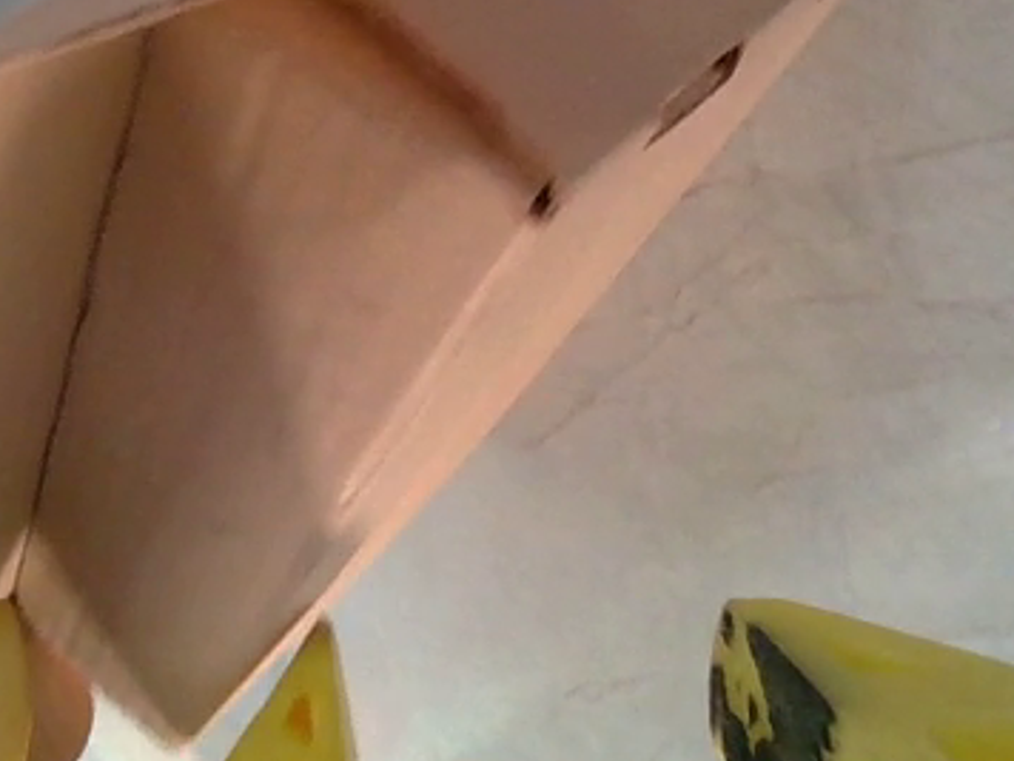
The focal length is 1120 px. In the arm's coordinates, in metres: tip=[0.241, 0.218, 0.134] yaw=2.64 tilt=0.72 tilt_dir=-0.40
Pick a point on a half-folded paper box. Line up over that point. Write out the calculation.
Half-folded paper box: pixel (391, 263)
Going straight down, the gripper lands at: (880, 156)
Error right in the picture: about -0.011 m
Error up in the picture: about 0.027 m (as if seen from straight overhead; perspective puts the point's pixel below the landing spot)
Picture right, in the arm's axes = (cos(yaw), sin(yaw)) = (cos(2.64), sin(2.64)) = (-0.877, 0.481)
Picture up, in the arm's axes = (-sin(yaw), cos(yaw)) = (-0.481, -0.877)
Move = error right * picture right + error up * picture up = -0.011 * (-0.877, 0.481) + 0.027 * (-0.481, -0.877) = (-0.003, -0.029) m
Goal = tip + move = (0.241, 0.218) + (-0.003, -0.029) = (0.238, 0.189) m
Length of the move = sqrt((-0.003)^2 + (-0.029)^2) = 0.029 m
Already lined up (within 0.02 m)? 0.029 >= 0.02, so no
